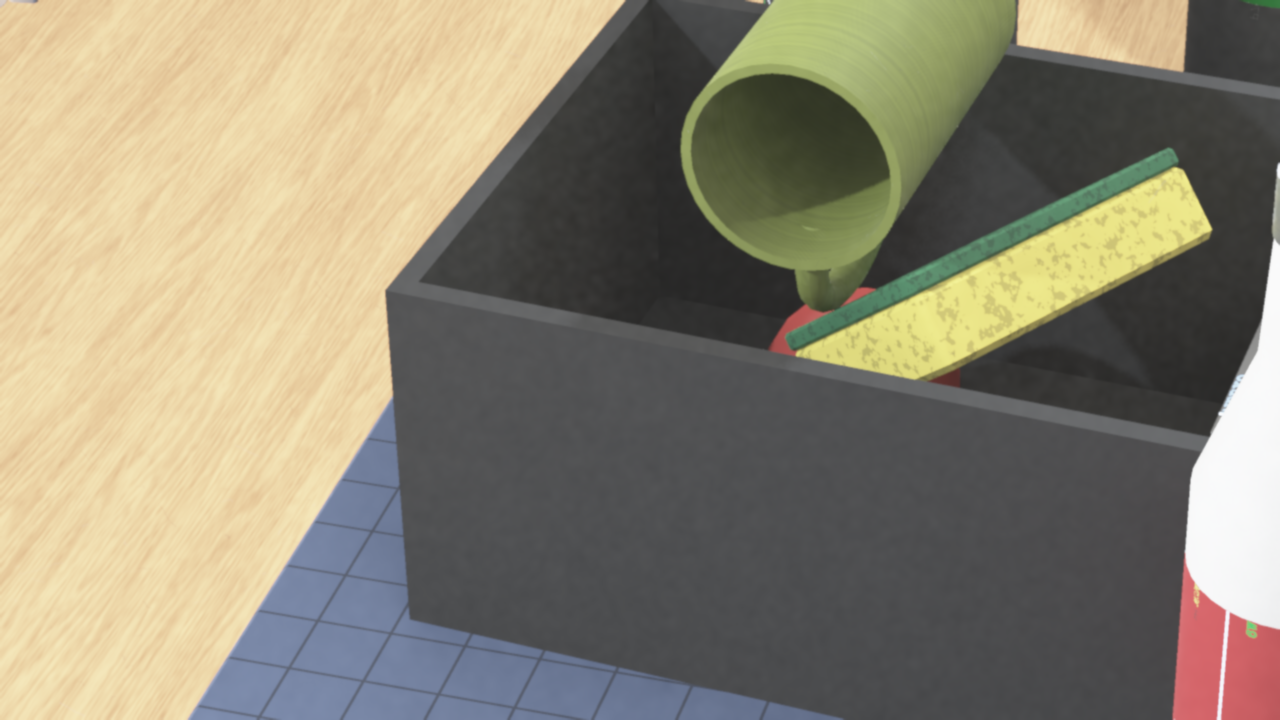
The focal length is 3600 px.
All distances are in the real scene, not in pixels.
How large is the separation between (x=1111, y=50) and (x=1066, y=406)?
1989 mm

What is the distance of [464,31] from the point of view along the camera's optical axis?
3.193 metres

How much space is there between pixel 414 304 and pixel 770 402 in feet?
0.359

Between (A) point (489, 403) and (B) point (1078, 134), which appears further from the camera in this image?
(B) point (1078, 134)

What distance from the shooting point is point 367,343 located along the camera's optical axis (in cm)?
277.7

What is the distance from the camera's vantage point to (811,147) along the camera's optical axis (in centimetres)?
108.7

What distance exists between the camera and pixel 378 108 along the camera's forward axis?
3.082 m

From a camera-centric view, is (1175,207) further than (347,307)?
No

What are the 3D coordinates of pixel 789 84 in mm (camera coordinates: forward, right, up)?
(1096, 46, 84)

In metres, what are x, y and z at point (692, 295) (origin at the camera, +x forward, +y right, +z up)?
(1.242, 0.018, 0.022)

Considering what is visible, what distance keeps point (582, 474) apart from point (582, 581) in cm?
3.9

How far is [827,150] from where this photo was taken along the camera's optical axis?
3.571 ft

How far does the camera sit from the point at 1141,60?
3119 millimetres

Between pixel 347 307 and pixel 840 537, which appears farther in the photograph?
pixel 347 307

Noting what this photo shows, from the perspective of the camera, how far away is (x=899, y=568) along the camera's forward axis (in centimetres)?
102.1

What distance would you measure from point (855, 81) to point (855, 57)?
0.036 ft

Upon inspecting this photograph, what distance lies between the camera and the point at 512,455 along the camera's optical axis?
41.43 inches

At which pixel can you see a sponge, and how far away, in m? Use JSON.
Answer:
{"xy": [1014, 276], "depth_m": 1.050}
